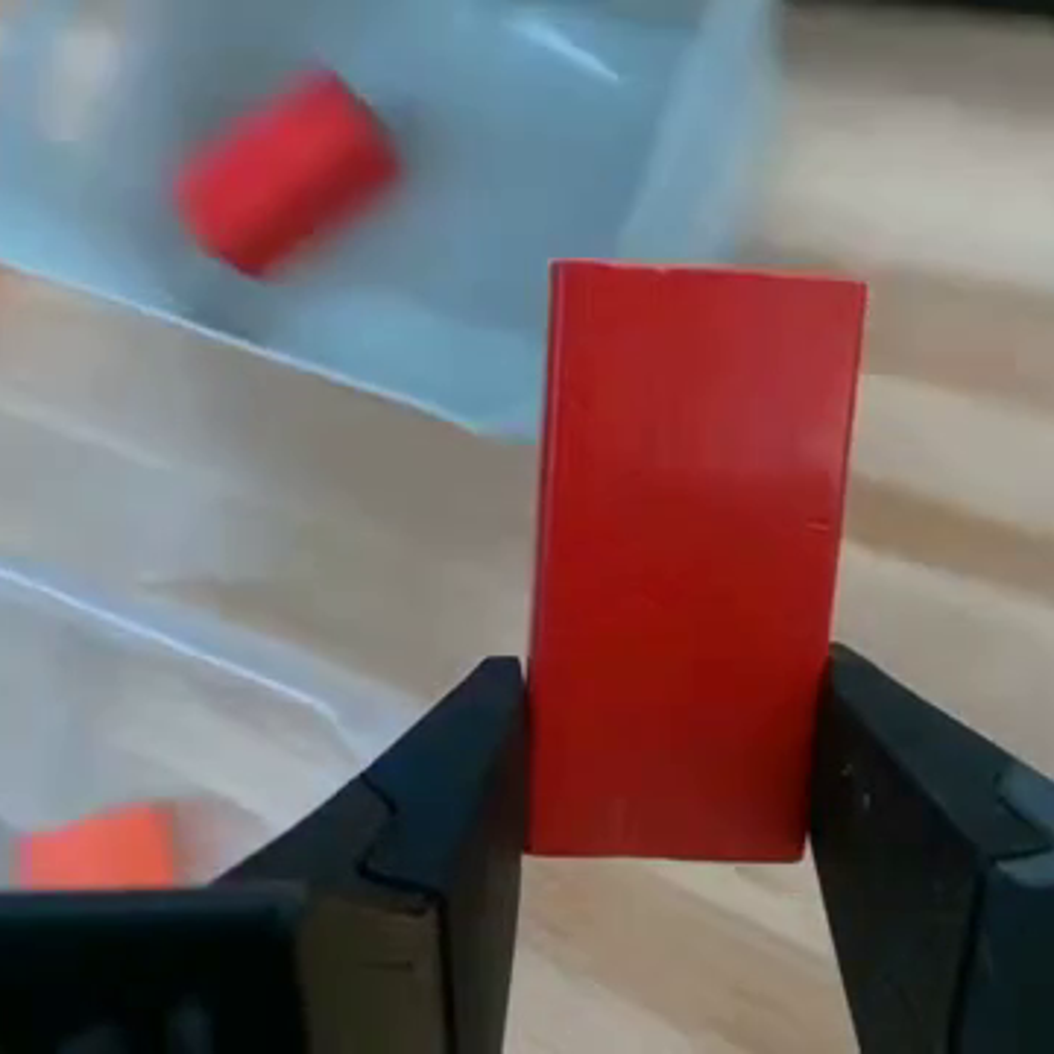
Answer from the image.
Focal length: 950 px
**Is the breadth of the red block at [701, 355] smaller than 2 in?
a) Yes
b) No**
a)

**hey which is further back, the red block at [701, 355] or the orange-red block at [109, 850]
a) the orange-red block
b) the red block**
a)

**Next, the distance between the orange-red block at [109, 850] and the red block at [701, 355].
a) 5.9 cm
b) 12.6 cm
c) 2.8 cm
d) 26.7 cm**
d)

